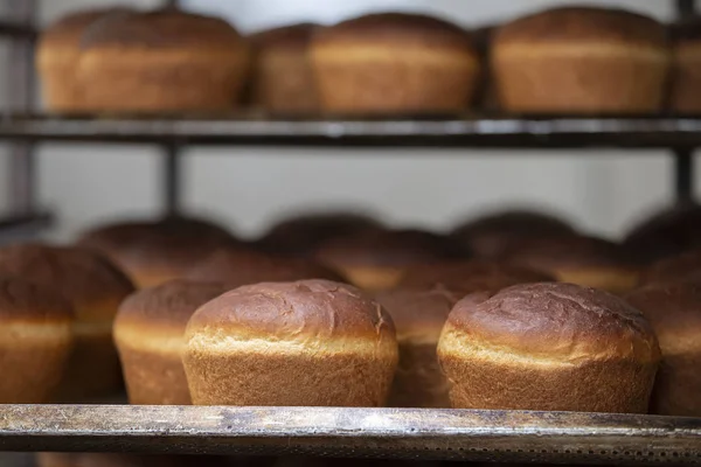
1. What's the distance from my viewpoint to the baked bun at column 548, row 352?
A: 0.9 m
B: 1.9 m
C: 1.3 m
C
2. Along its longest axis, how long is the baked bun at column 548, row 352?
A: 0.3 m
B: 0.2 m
B
